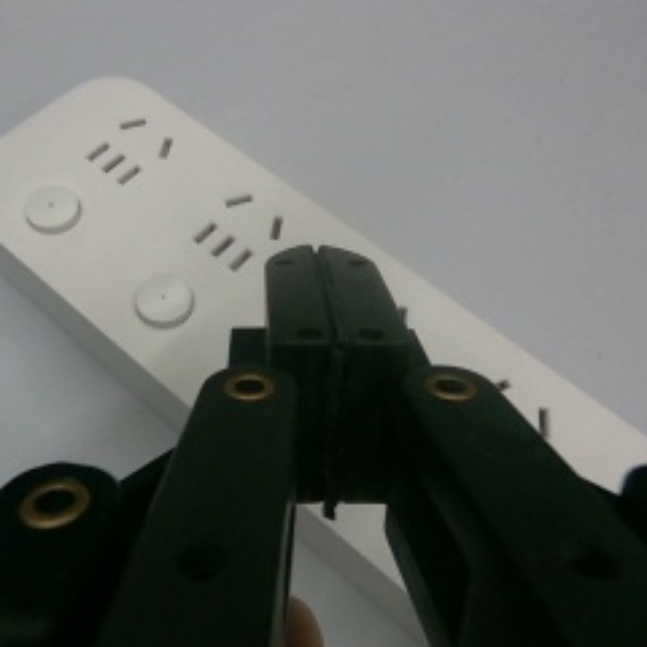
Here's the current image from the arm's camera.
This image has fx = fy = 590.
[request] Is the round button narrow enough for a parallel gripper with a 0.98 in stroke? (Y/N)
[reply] Y
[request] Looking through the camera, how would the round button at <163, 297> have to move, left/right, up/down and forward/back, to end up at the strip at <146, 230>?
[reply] Left by 0.2 in; up by 0.7 in; forward by 0.4 in
